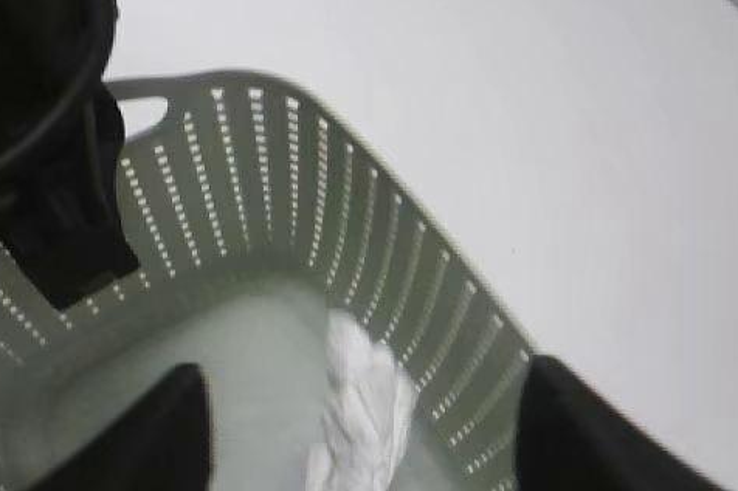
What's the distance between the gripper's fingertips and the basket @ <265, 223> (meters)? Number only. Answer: 0.204
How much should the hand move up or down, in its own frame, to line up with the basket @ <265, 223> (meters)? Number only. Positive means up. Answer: -0.041
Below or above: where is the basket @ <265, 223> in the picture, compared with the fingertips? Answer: above
